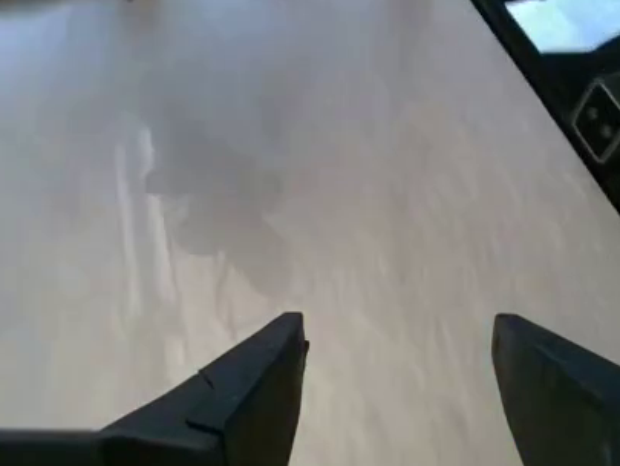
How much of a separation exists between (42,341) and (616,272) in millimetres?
387

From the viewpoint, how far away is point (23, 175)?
0.428m

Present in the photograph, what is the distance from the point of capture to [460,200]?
0.356 metres

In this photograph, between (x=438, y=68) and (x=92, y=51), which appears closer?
(x=438, y=68)

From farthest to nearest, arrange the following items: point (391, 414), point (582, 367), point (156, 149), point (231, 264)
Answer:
point (156, 149)
point (231, 264)
point (391, 414)
point (582, 367)

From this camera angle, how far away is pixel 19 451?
0.037 metres

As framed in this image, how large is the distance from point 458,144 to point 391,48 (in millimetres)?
126

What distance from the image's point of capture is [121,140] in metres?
0.435

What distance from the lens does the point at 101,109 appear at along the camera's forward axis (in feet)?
1.503

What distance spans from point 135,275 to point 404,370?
0.657 feet

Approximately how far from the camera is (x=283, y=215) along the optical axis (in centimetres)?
37.0

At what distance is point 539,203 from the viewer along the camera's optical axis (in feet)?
1.132

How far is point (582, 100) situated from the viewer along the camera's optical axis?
35.0cm

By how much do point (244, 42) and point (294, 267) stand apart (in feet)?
0.823

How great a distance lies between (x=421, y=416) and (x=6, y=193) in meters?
0.368

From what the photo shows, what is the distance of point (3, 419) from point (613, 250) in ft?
1.347

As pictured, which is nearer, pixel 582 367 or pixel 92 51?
pixel 582 367

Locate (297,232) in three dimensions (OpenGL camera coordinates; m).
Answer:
(-0.008, 0.000, -0.361)

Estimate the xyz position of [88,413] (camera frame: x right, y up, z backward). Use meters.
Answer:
(-0.138, -0.113, -0.312)

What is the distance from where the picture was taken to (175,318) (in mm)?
339

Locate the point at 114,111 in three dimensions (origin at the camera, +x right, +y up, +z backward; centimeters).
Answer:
(-17.3, 10.8, -45.5)

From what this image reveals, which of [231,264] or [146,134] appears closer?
[231,264]

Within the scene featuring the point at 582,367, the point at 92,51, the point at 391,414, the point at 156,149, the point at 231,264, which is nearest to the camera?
the point at 582,367
